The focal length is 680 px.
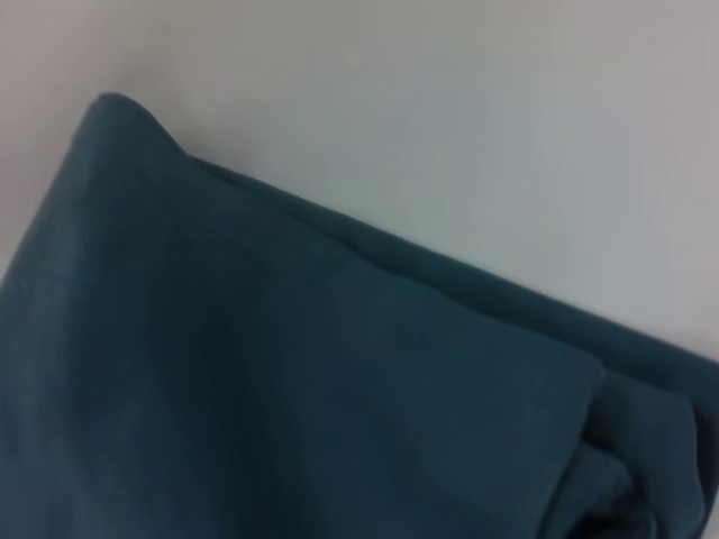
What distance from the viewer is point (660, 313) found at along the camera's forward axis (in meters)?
0.27

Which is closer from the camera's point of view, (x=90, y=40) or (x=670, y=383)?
(x=670, y=383)

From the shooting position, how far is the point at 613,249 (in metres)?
0.27

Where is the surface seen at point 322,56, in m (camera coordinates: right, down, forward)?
(-0.020, -0.100, 0.317)

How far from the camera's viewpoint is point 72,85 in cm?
32.5

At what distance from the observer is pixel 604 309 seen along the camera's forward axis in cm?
26.8

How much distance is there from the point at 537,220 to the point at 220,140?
14.4 centimetres

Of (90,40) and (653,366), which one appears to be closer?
(653,366)

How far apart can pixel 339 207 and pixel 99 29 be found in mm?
154

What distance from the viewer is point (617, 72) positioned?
29.9 cm

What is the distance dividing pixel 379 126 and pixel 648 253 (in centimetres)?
12.5

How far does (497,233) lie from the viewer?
0.28 metres

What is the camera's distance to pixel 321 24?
323 millimetres

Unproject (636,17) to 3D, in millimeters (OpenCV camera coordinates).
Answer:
(120, -114, 307)

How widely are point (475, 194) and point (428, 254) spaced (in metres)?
0.03

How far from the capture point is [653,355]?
260mm

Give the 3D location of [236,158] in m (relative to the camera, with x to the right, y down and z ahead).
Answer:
(-0.058, -0.050, 0.304)

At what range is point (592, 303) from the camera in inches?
10.59

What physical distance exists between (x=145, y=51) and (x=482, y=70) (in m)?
0.16

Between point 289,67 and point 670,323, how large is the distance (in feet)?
0.65
